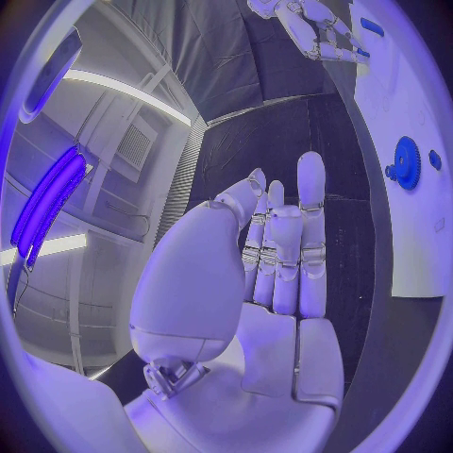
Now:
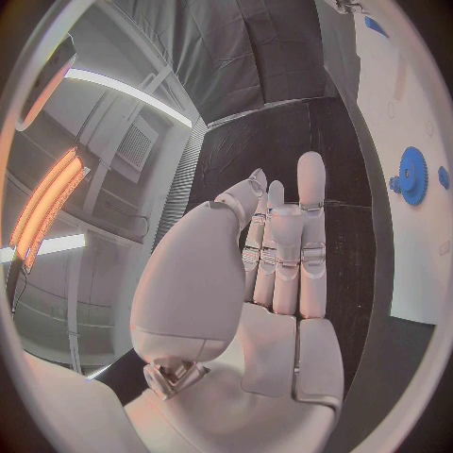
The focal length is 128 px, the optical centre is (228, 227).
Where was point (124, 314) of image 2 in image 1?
[125, 314]
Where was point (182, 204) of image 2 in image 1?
[183, 202]
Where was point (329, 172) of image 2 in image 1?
[328, 167]
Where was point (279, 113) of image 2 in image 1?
[278, 110]
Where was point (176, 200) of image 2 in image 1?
[176, 198]
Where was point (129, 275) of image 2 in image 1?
[131, 274]
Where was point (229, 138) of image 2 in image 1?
[229, 135]
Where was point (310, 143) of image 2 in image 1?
[309, 139]
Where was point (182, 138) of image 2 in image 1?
[182, 136]
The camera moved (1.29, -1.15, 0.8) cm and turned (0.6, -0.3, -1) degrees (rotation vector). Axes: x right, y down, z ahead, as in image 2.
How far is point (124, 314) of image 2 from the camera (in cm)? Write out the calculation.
Match in image 1: (125, 314)
Lens distortion: too large to triangulate
Depth by eye ≈ 105.5 cm
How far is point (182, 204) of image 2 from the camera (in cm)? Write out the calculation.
Match in image 1: (183, 202)
Lens distortion: small
Without the rotation = (183, 202) rotated by (-0.6, 0.3, 1) degrees = (184, 203)
Disparity in x = 184 - 182 = 2 px, too small to triangulate
Depth by eye ≈ 107.6 cm
